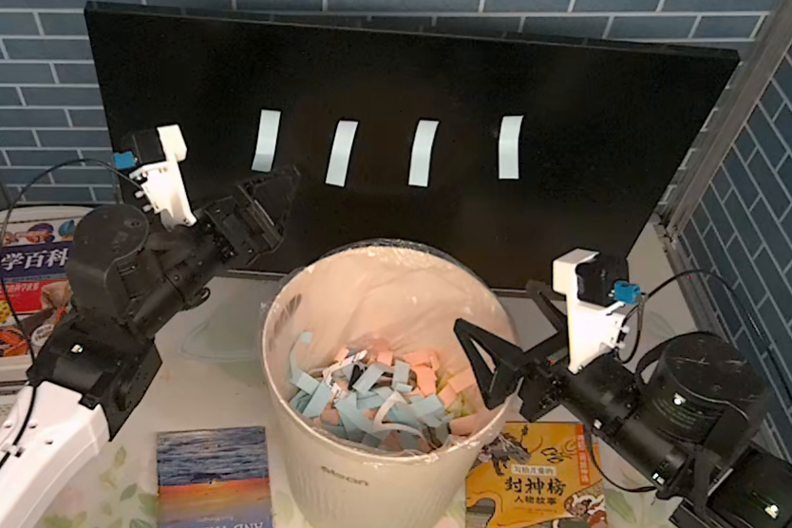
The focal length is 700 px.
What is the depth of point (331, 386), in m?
0.86
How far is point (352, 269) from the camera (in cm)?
79.7
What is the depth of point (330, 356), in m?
0.89
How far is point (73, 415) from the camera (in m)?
0.51
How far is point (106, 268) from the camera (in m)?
0.51
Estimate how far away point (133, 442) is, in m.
0.95
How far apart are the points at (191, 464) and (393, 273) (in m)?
0.38
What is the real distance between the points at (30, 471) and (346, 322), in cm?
45.9
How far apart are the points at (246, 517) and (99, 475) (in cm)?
20.9
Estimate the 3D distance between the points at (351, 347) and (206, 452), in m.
0.24
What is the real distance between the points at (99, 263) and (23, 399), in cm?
11.4
